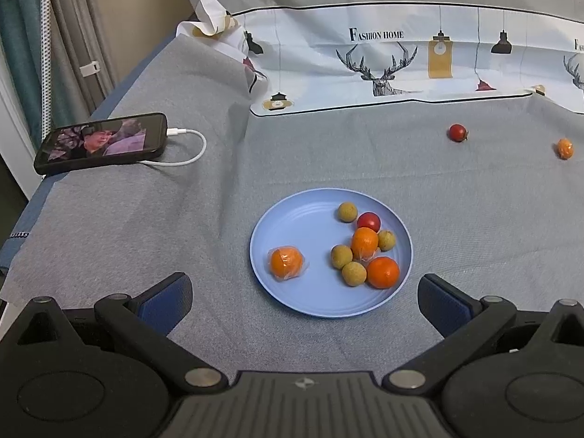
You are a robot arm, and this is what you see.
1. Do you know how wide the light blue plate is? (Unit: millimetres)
around 194 mm
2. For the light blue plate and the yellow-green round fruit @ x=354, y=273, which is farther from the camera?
the light blue plate
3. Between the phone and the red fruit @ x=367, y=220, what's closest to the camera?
the phone
